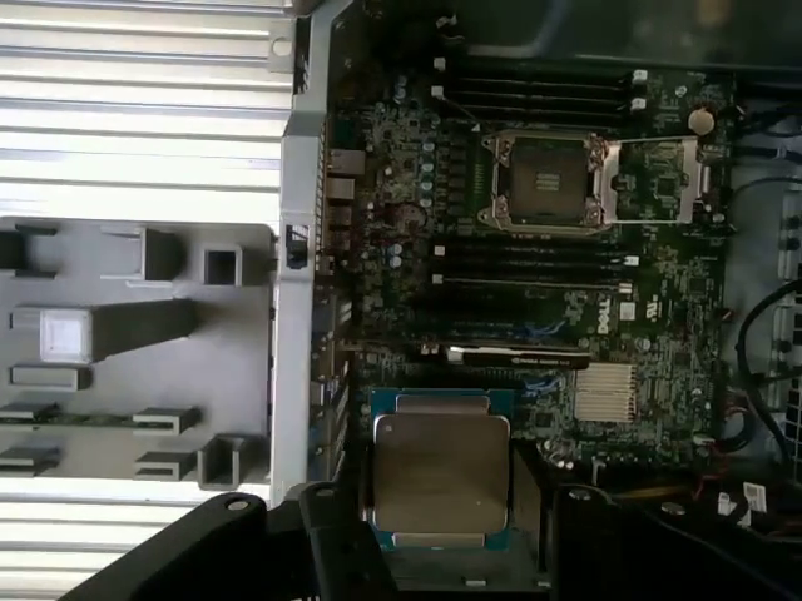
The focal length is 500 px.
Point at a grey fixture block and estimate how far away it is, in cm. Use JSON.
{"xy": [52, 378], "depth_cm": 38.4}
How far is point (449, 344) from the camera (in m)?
0.315
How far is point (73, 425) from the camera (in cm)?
37.8
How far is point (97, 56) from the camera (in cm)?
38.8
